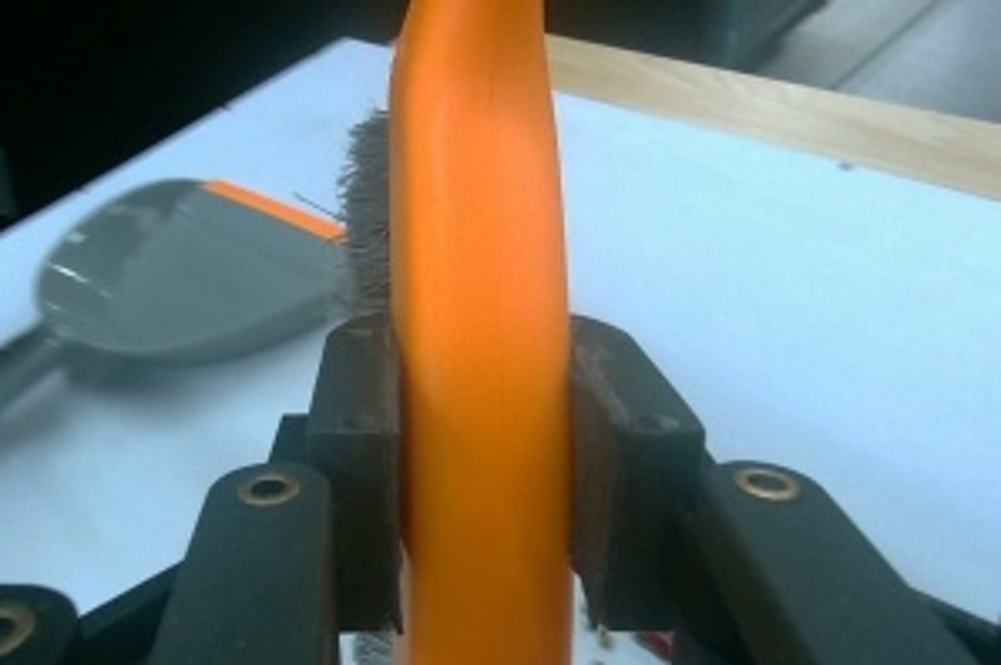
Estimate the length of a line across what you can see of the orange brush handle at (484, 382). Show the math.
Real size ≈ 1.8 cm
Edge pixels: (405, 383), (563, 382)
Size in the image = √((563 − 405)² + (383 − 382)²) = 158 px
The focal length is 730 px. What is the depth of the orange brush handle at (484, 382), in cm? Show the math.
Distance from the camera = focal length × real size ÷ size in the image = 730 × 1.8 ÷ 158 = 8.3 cm
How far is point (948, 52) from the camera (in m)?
1.631
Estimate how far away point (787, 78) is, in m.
1.669
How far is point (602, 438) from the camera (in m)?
0.077
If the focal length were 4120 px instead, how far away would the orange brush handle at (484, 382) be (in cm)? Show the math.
Distance from the camera = focal length × real size ÷ size in the image = 4120 × 1.8 ÷ 158 = 46.9 cm
